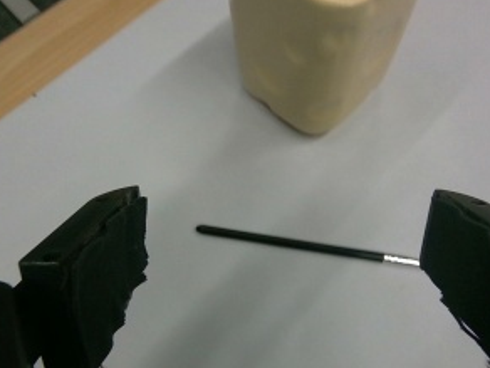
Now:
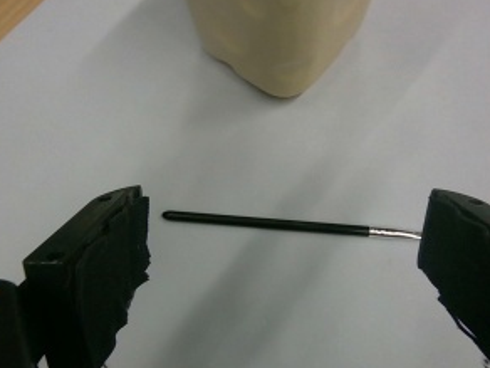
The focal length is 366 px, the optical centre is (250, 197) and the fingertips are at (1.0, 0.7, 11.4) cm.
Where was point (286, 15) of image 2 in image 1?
[321, 64]
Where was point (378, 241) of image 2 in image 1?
[392, 267]
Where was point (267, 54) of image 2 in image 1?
[302, 95]
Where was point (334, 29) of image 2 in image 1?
[362, 78]
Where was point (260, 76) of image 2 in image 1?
[293, 114]
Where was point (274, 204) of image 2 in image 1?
[294, 226]
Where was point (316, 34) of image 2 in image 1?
[346, 81]
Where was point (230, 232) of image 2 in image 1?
[252, 248]
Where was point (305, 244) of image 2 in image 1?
[321, 264]
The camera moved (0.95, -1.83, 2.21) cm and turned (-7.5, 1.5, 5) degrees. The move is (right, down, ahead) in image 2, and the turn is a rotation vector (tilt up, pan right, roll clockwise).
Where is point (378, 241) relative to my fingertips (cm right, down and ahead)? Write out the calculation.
Same point in image 1: (392, 267)
Lens distortion: small
Corrected for the turn = (392, 267) rotated by (7.5, -1.5, -5) degrees = (383, 206)
Shift in y = 206 - 241 = -35 px
Pixels from centre = 206 - 197 = 9 px
Depth = (focal length · move down - pixels from centre · move ahead) / shift = (366 · (-1.83) - 9 · 2.21) / (-35) = (-669.78 - 19.89) / (-35) = -689.67 / (-35) = 19.7 cm
Right of the camera = (x - centre x) · depth / focal length = (378 - 250) · 19.7 / 366 = 6.9 cm
Down from the camera = (y - centre y) · depth / focal length = (241 - 197) · 19.7 / 366 = 2.4 cm
From the fingertips = (right, down, depth) - fingertips = (6.9, 2.4, 19.7) - (1.0, 0.7, 11.4) = (5.9, 1.7, 8.3) cm
If I closed now, would that point be between the fingertips? no
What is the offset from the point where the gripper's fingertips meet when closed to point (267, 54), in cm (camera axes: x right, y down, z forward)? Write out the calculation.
Same point in image 1: (302, 95)
Lens distortion: small
Corrected for the turn = (302, 95) rotated by (7.5, -1.5, -5) degrees = (283, 38)
Shift in x = 283 - 267 = 16 px
Pixels from centre = 283 - 250 = 33 px
Depth = (focal length · move right - pixels from centre · move ahead) / shift = (366 · 0.95 - 33 · 2.21) / 16 = (347.7 - 72.93) / 16 = 274.77 / 16 = 17.2 cm
Right of the camera = (x - centre x) · depth / focal length = (267 - 250) · 17.2 / 366 = 0.8 cm
Down from the camera = (y - centre y) · depth / focal length = (54 - 197) · 17.2 / 366 = -6.7 cm
From the fingertips = (right, down, depth) - fingertips = (0.8, -6.7, 17.2) - (1.0, 0.7, 11.4) = (-0.2, -7.4, 5.8) cm
If I closed now, would that point be between the fingertips? no
